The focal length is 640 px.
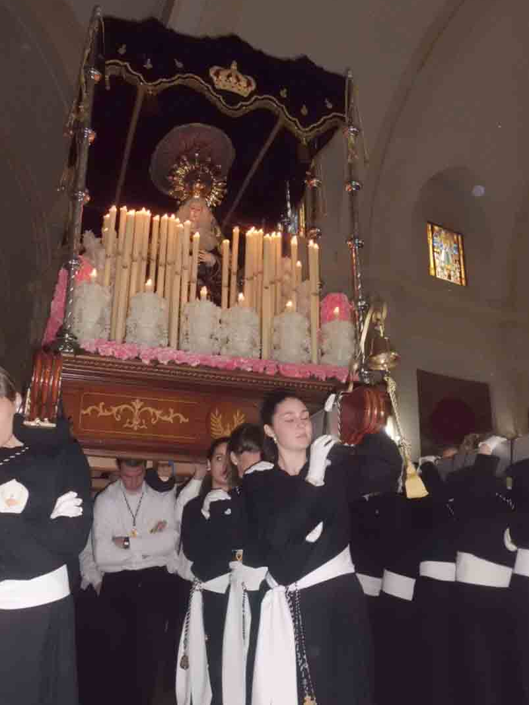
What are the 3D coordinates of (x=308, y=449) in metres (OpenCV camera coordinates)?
(0.21, 0.47, 3.09)

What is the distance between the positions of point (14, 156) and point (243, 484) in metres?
9.38

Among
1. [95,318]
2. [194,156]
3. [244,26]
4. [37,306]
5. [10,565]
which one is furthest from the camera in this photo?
[37,306]

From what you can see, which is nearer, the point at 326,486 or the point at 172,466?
the point at 326,486

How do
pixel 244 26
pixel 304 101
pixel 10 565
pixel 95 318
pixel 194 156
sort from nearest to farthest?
pixel 10 565 → pixel 95 318 → pixel 304 101 → pixel 194 156 → pixel 244 26

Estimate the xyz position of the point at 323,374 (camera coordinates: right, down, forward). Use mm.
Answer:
(331, 125, 3604)

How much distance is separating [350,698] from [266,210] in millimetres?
5298

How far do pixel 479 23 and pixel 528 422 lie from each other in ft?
22.3

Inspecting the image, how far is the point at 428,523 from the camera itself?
12.9ft

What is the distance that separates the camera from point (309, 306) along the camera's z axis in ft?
13.1

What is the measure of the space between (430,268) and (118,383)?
10.0 m

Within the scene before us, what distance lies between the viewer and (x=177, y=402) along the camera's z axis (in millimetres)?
3410

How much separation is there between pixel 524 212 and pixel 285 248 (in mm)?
7916

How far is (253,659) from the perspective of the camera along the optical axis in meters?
2.81

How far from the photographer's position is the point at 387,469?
9.64ft

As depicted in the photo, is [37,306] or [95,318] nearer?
[95,318]

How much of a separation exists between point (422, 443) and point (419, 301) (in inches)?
103

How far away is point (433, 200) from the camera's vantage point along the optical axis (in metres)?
12.8

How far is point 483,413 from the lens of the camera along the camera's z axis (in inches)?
456

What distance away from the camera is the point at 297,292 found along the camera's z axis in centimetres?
418

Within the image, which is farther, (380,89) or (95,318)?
(380,89)

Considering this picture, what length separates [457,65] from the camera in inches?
402

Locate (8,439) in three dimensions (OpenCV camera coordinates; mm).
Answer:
(-1116, 378, 2766)
